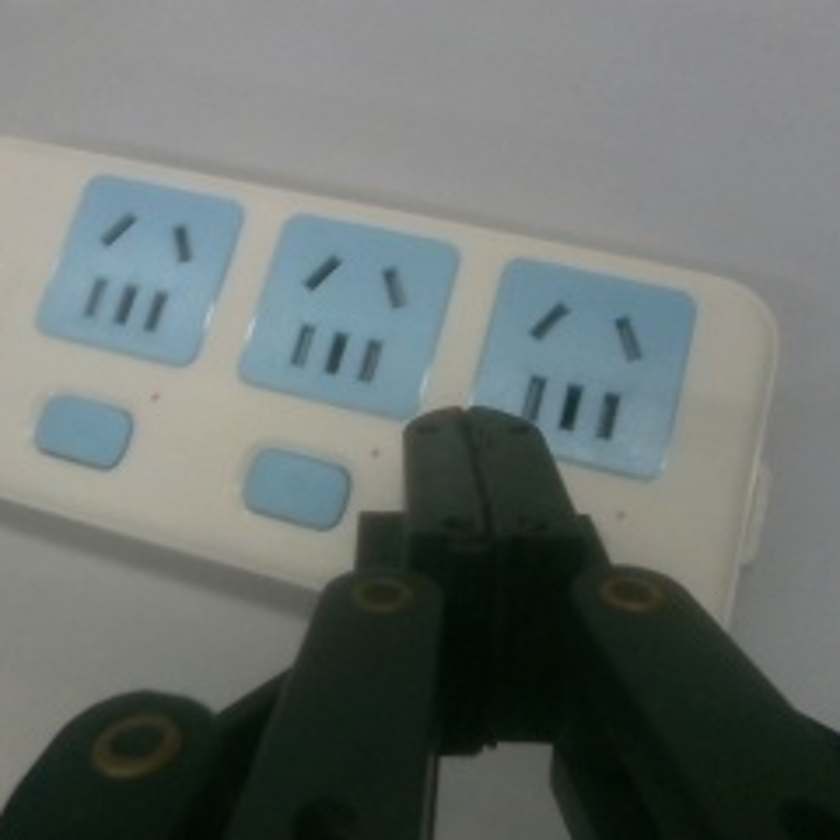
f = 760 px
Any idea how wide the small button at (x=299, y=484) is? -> 11 mm
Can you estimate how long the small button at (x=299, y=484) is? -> 17 mm
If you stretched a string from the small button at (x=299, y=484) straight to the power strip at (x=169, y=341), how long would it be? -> 37 mm
